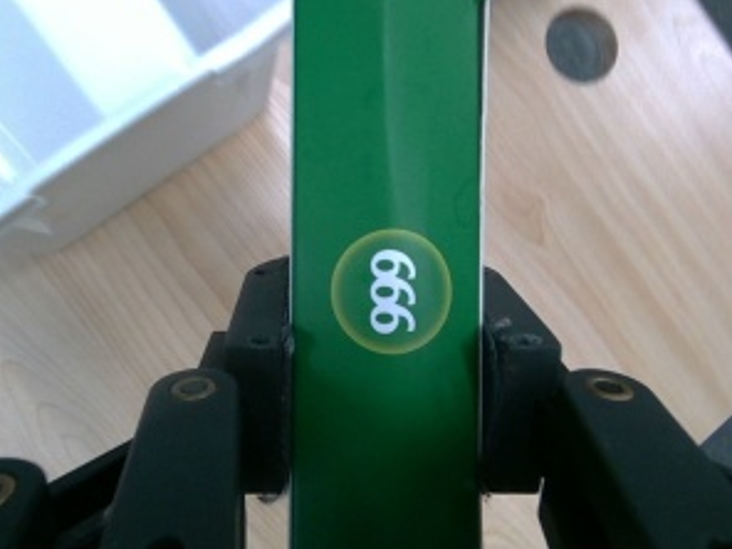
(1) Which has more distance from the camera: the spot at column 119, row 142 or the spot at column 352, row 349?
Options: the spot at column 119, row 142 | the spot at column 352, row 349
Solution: the spot at column 119, row 142
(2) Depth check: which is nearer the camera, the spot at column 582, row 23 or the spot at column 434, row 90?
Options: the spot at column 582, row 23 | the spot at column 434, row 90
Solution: the spot at column 434, row 90
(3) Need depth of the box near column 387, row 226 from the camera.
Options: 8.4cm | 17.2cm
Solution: 8.4cm
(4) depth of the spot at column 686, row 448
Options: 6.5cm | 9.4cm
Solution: 6.5cm
